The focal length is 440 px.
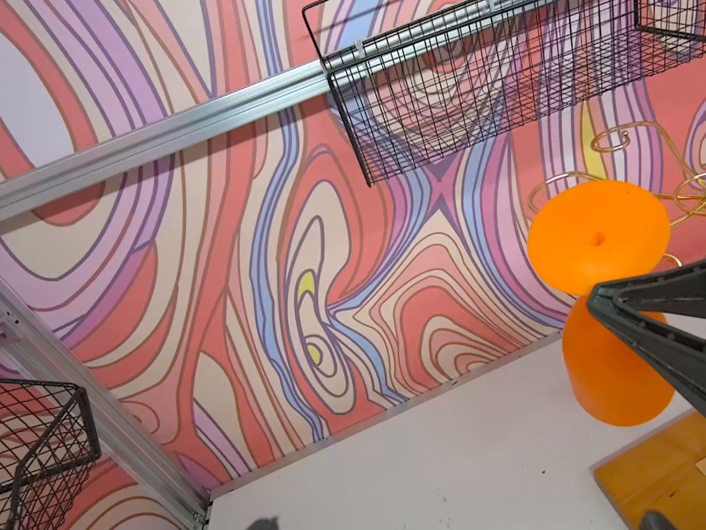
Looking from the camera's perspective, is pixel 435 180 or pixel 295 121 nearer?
pixel 295 121

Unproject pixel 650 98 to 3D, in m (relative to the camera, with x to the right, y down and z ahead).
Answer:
(0.421, -0.223, 0.569)

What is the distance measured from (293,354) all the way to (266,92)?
33.5cm

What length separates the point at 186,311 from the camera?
63.4cm

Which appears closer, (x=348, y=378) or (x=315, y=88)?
(x=315, y=88)

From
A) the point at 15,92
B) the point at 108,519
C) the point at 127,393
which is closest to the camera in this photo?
the point at 15,92

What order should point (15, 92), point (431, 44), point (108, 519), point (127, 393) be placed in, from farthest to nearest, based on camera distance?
point (127, 393), point (108, 519), point (15, 92), point (431, 44)

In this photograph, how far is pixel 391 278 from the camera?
2.112 feet

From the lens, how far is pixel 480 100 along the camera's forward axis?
56.0 cm

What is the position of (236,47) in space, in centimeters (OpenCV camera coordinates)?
(-11.7, -21.6, 52.7)

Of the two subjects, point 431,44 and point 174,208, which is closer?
point 431,44

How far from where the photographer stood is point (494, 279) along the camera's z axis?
2.159 ft

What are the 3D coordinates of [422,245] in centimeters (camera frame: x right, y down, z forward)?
(10.3, -2.5, 63.0)

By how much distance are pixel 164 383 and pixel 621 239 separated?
621mm

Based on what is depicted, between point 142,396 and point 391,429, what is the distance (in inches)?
13.64

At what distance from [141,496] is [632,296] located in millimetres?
705

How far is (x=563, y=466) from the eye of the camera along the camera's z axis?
1.610 feet

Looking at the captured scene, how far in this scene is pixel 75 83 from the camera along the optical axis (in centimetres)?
52.8

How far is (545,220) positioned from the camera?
24.8 cm

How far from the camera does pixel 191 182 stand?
573 mm

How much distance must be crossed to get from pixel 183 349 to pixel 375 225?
30.2 centimetres

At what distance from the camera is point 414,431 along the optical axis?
0.65 m

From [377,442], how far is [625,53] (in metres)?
0.62
